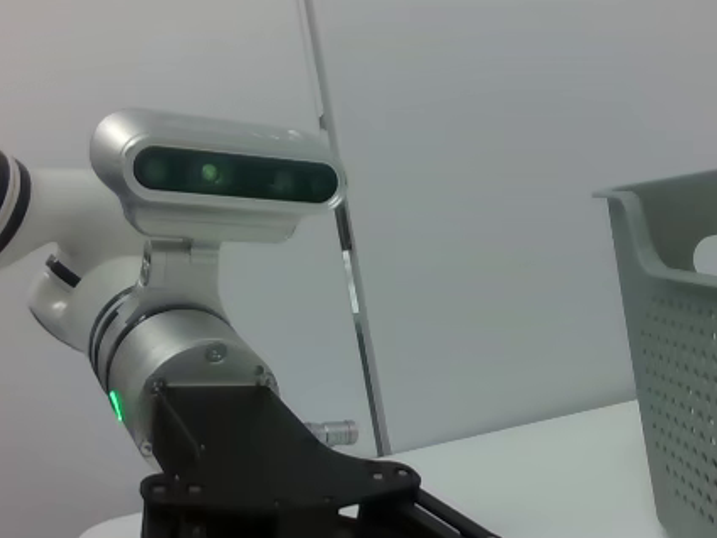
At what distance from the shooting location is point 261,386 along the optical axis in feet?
1.418

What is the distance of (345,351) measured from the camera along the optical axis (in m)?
0.834

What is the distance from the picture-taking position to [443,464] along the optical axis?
0.779 m

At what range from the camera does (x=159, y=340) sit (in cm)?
43.4

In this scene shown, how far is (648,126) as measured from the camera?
85.9 cm

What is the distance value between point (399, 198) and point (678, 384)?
0.372 meters

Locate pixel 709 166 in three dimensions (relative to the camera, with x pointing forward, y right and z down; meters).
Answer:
(0.873, 0.300, -0.088)

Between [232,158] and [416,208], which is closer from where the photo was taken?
[232,158]

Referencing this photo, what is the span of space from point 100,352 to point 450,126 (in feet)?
1.454

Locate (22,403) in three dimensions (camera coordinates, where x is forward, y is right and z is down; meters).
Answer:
(0.803, -0.258, 0.104)

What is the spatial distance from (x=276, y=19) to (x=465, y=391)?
0.335 meters

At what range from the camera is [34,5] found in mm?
768

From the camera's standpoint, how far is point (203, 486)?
35.3 cm

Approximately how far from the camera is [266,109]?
0.803 meters

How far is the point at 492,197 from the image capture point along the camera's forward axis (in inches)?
33.13

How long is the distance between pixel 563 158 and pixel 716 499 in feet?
1.374

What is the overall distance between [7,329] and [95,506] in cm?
15.6

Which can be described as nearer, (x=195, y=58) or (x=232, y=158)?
(x=232, y=158)

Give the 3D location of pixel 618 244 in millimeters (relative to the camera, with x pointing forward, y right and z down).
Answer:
(540, 138, -13)

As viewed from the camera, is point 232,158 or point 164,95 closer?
point 232,158

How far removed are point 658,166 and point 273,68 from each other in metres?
0.332
